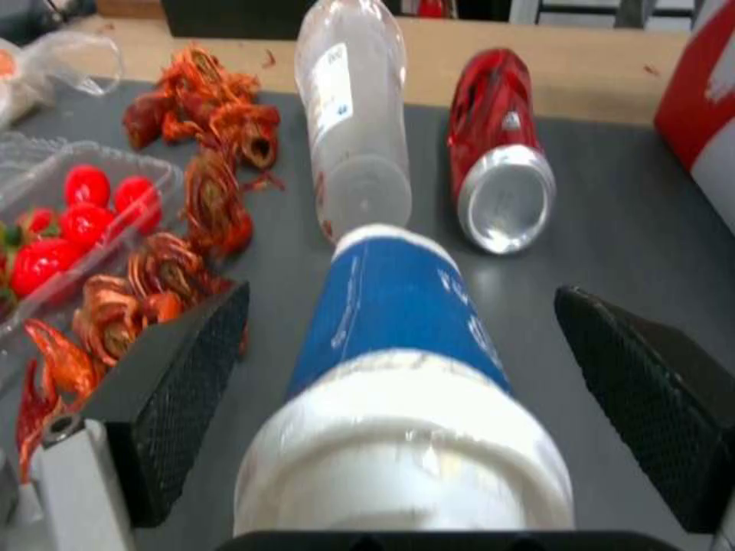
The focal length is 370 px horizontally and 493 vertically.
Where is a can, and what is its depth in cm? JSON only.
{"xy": [504, 188], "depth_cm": 22.6}
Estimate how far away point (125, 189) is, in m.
0.247
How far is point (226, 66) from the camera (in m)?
0.458
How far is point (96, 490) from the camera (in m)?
0.061
